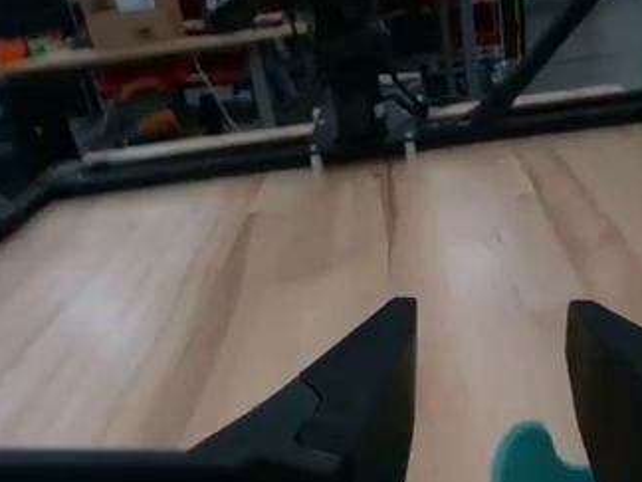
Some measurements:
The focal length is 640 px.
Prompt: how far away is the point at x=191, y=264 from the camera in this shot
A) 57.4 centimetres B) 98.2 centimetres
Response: A

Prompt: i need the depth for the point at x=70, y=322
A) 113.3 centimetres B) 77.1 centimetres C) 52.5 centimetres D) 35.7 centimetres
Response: C

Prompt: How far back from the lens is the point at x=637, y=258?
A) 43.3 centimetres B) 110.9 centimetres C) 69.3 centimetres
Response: A

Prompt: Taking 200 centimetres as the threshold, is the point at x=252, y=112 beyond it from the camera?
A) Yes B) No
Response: A

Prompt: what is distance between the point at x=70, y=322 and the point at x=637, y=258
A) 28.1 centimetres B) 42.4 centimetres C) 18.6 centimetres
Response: B

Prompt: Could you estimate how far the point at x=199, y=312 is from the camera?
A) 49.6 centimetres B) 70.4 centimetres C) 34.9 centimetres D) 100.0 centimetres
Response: A

